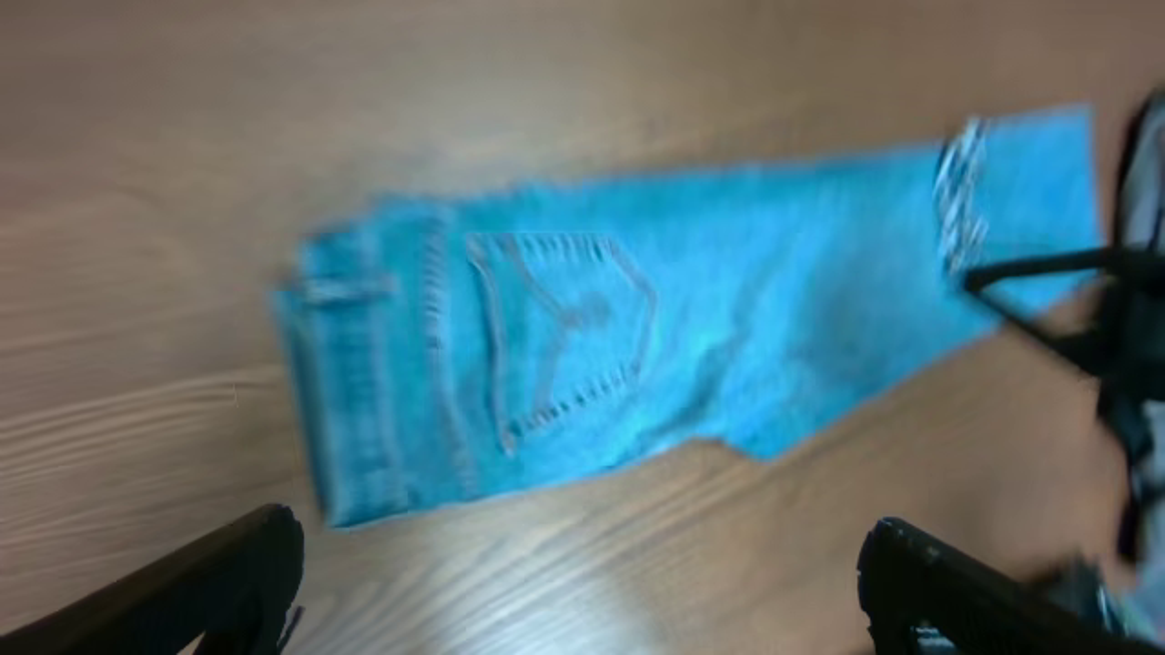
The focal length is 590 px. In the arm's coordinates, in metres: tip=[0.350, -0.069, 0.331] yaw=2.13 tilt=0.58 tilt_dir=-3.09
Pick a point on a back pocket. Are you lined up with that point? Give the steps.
Back pocket: pixel (568, 292)
Spot straight below the gripper: (439, 396)
Offset right in the image ≈ 0.093 m
Offset up in the image ≈ 0.076 m
Image right, in the arm's axes = (cos(yaw), sin(yaw)) = (cos(2.13), sin(2.13)) = (-0.531, 0.848)
Image up, in the arm's axes = (-sin(yaw), cos(yaw)) = (-0.848, -0.531)
Move = offset right · image right + offset up · image up = 0.093 · (-0.531, 0.848) + 0.076 · (-0.848, -0.531) = (-0.114, 0.039) m
Target = tip + move = (0.350, -0.069) + (-0.114, 0.039) = (0.236, -0.030) m
Distance to move = √((-0.114)² + 0.039²) = 0.120 m
Lined up (within 0.02 m)? 0.120 ≥ 0.02, so no
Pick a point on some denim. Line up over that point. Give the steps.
Denim: pixel (539, 330)
Spot straight below the gripper: (439, 396)
Offset right in the image ≈ 0.071 m
Offset up in the image ≈ 0.047 m
Image right, in the arm's axes = (cos(yaw), sin(yaw)) = (cos(2.13), sin(2.13)) = (-0.531, 0.848)
Image up, in the arm's axes = (-sin(yaw), cos(yaw)) = (-0.848, -0.531)
Move = offset right · image right + offset up · image up = 0.071 · (-0.531, 0.848) + 0.047 · (-0.848, -0.531) = (-0.078, 0.035) m
Target = tip + move = (0.350, -0.069) + (-0.078, 0.035) = (0.272, -0.034) m
Distance to move = √((-0.078)² + 0.035²) = 0.085 m
Lined up to begin with (within 0.02 m)? 0.085 ≥ 0.02, so no
